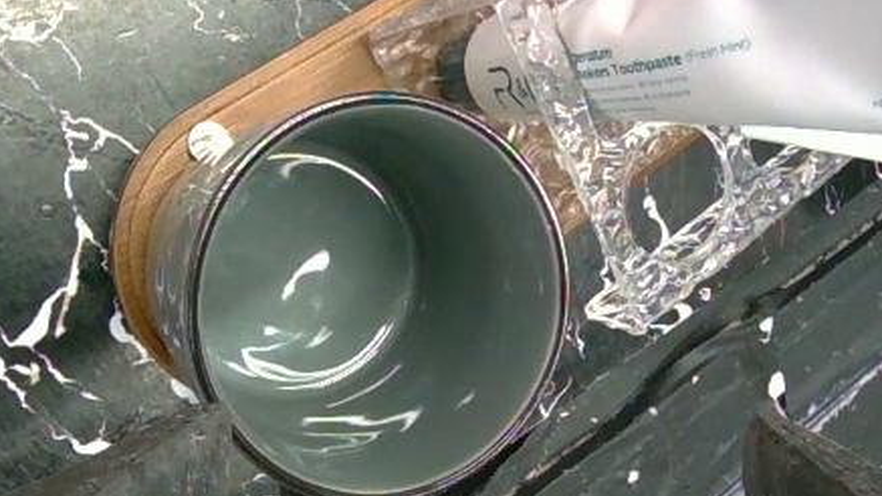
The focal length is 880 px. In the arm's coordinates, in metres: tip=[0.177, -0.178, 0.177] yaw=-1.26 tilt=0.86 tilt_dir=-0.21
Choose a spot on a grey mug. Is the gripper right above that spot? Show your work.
Grey mug: pixel (360, 251)
Spot straight below the gripper: (270, 323)
Error right in the picture ≈ 0.029 m
Error up in the picture ≈ 0.020 m
Picture right, in the arm's axes = (cos(yaw), sin(yaw)) = (cos(-1.26), sin(-1.26)) = (0.306, -0.952)
Picture up, in the arm's axes = (-sin(yaw), cos(yaw)) = (0.952, 0.306)
Move = error right × picture right + error up × picture up = 0.029 × (0.306, -0.952) + 0.020 × (0.952, 0.306) = (0.028, -0.021) m
Target = tip + move = (0.177, -0.178) + (0.028, -0.021) = (0.205, -0.199) m
Distance to move = √(0.028² + (-0.021)²) = 0.035 m
Lined up (within 0.02 m)? 0.035 ≥ 0.02, so no
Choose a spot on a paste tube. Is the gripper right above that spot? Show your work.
Paste tube: pixel (818, 15)
Spot straight below the gripper: (270, 323)
Error right in the picture ≈ 0.063 m
Error up in the picture ≈ 0.072 m
Picture right, in the arm's axes = (cos(yaw), sin(yaw)) = (cos(-1.26), sin(-1.26)) = (0.306, -0.952)
Picture up, in the arm's axes = (-sin(yaw), cos(yaw)) = (0.952, 0.306)
Move = error right × picture right + error up × picture up = 0.063 × (0.306, -0.952) + 0.072 × (0.952, 0.306) = (0.088, -0.038) m
Target = tip + move = (0.177, -0.178) + (0.088, -0.038) = (0.265, -0.216) m
Distance to move = √(0.088² + (-0.038)²) = 0.096 m
Lined up (within 0.02 m)? 0.096 ≥ 0.02, so no
